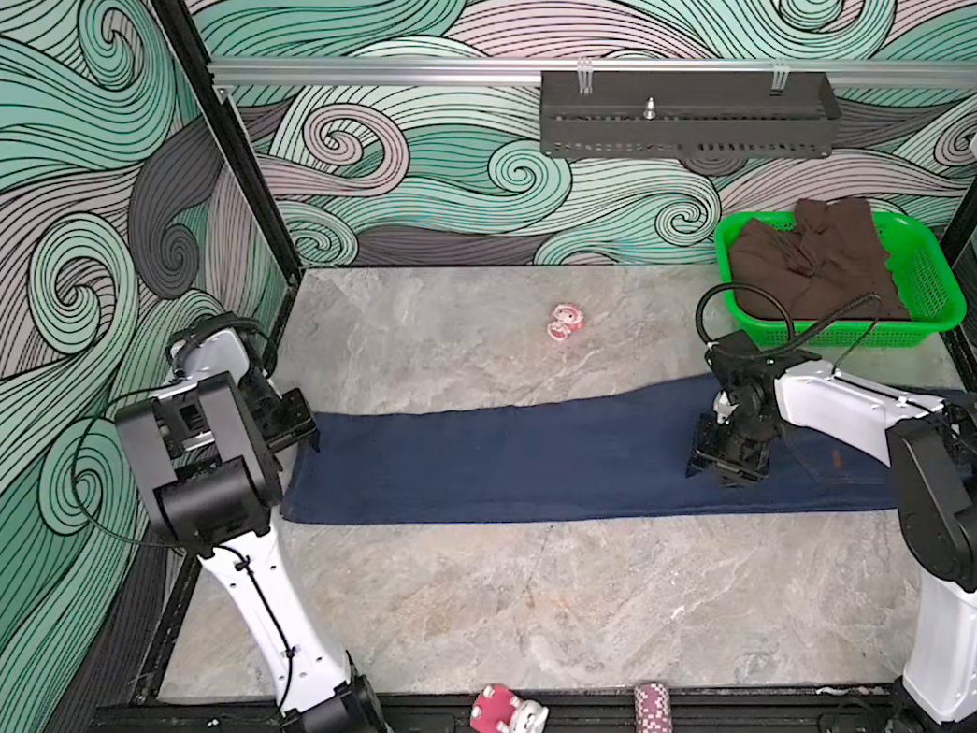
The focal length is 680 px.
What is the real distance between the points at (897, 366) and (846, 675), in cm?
50.9
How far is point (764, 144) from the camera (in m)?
0.944
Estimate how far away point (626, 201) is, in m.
1.195
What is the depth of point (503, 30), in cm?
96.7
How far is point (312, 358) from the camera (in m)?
1.111
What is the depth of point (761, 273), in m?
1.151
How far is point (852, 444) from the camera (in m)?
0.639
